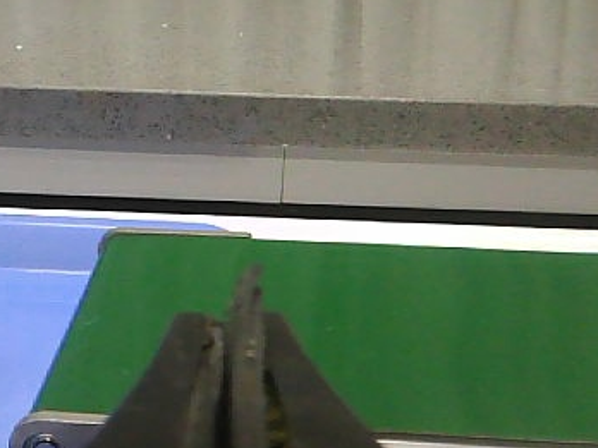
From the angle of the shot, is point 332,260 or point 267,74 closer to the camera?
point 332,260

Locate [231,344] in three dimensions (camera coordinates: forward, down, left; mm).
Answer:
(115, 16, 9)

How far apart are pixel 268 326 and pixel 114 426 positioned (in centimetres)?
3.4

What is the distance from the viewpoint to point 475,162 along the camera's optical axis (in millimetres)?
628

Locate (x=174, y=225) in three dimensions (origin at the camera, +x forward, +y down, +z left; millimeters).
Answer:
(538, 1, 80)

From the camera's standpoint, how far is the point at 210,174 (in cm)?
62.8

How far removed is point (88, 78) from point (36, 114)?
0.05m

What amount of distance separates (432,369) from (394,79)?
340mm

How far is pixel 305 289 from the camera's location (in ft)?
1.32

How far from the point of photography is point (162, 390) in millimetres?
95

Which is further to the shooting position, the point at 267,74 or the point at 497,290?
the point at 267,74

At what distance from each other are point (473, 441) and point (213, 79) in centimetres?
38.1

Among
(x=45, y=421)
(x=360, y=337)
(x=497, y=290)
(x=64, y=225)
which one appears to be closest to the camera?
(x=45, y=421)

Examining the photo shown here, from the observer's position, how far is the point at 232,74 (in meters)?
0.64

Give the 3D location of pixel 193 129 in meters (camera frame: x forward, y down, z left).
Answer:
(0.604, -0.069, 0.077)

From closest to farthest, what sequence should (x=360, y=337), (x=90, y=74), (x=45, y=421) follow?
(x=45, y=421), (x=360, y=337), (x=90, y=74)

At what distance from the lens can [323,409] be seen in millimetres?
91

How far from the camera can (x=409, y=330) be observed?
37.7 cm

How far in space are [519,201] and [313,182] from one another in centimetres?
15.4

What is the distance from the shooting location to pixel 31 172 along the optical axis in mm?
622

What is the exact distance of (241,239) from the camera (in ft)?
1.45

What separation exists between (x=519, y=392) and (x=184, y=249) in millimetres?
176

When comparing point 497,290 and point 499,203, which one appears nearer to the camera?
point 497,290
